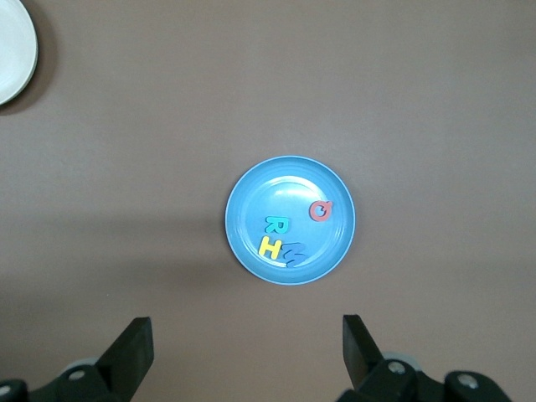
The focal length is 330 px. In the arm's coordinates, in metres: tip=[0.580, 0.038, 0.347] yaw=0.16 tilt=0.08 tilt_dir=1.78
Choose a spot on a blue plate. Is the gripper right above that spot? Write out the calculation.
Blue plate: pixel (289, 213)
Going straight down, the gripper lands at: (261, 231)
Error right in the picture ≈ 0.043 m
Error up in the picture ≈ 0.029 m
Picture right, in the arm's axes = (cos(yaw), sin(yaw)) = (cos(0.16), sin(0.16)) = (0.987, 0.159)
Picture up, in the arm's axes = (-sin(yaw), cos(yaw)) = (-0.159, 0.987)
Move = error right · picture right + error up · picture up = 0.043 · (0.987, 0.159) + 0.029 · (-0.159, 0.987) = (0.038, 0.035) m
New position = tip + move = (0.580, 0.038) + (0.038, 0.035) = (0.618, 0.073) m
Distance to move = √(0.038² + 0.035²) = 0.052 m
Lined up (within 0.02 m)? 0.052 ≥ 0.02, so no
